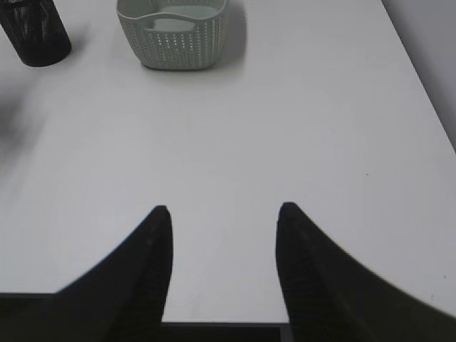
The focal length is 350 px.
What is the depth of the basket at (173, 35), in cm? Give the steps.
Physical size ≈ 13.4 cm
Edge pixels: (125, 34), (225, 34)
Size in the image = 225 - 125 = 100 px
Depth = focal length · physical size / size in the image = 350 · 13.4 / 100 = 46.9 cm
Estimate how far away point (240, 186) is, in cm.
38.1
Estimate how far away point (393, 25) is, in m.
0.60
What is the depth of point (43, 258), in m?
0.34
